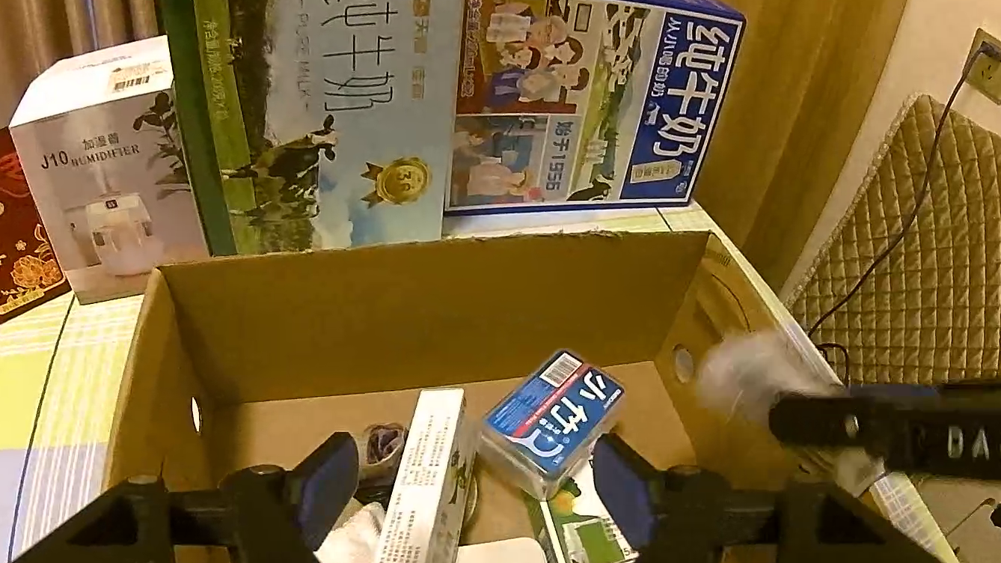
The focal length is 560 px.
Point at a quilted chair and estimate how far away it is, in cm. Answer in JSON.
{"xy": [955, 251], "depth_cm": 56.9}
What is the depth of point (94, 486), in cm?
29.0
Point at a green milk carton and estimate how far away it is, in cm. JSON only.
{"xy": [319, 95], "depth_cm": 35.3}
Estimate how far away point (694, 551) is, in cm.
7.1
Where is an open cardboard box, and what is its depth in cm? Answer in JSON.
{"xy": [417, 312], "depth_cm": 32.0}
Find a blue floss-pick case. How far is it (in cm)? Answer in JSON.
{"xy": [553, 421], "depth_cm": 29.7}
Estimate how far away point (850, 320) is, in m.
0.761
